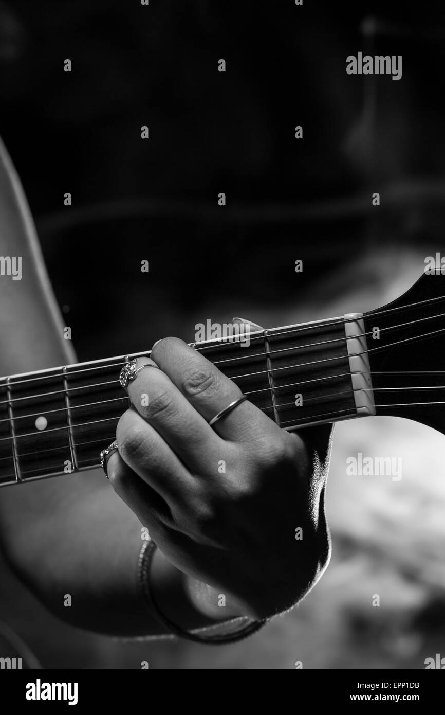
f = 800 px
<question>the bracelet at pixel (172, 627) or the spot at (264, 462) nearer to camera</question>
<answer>spot at (264, 462)</answer>
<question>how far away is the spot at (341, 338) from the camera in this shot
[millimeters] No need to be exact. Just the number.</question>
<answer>295</answer>
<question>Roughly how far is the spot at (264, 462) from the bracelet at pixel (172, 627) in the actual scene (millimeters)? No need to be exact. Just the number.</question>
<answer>127</answer>
